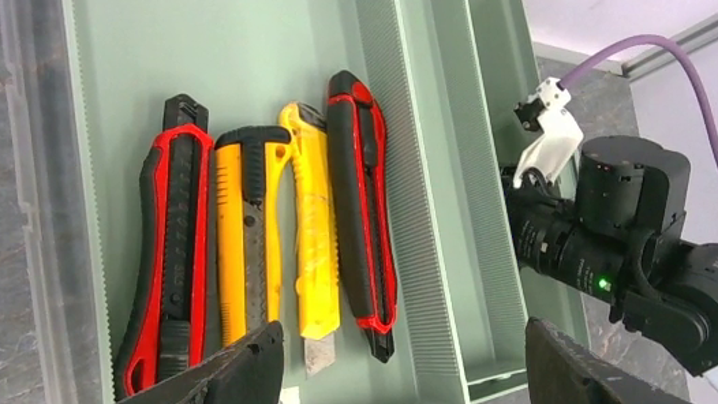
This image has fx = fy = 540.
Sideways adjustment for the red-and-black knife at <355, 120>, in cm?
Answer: 2.7 left
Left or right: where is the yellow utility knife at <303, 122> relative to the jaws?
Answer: left
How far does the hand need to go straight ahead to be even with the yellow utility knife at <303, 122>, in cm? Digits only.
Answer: 16.7
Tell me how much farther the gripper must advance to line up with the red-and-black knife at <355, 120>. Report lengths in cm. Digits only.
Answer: 16.7
